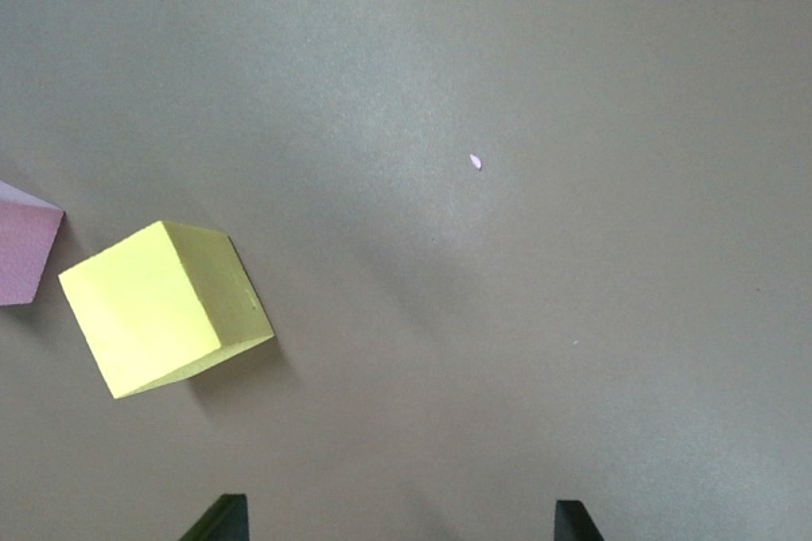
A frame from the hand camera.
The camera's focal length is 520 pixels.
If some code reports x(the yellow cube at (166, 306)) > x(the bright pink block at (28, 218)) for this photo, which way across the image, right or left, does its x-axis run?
right
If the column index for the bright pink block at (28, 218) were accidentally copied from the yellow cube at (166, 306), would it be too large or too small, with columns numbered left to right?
too large
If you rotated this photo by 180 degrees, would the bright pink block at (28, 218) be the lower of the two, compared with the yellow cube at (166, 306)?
yes
